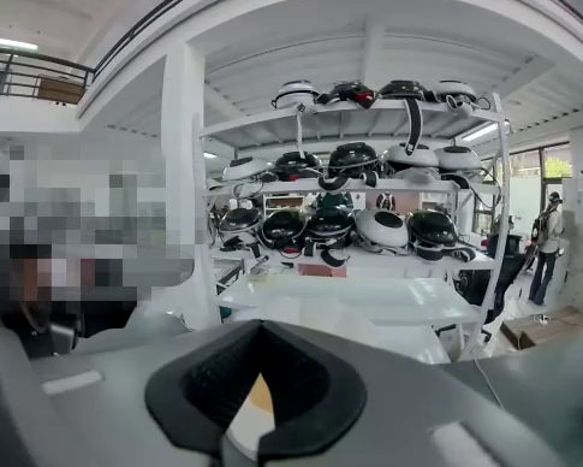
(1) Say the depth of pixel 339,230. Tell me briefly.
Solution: Roughly 1.12 m from the viewpoint.
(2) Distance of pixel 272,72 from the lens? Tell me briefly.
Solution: Around 1.68 m.
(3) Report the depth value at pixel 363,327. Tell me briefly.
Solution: That's 0.81 m.
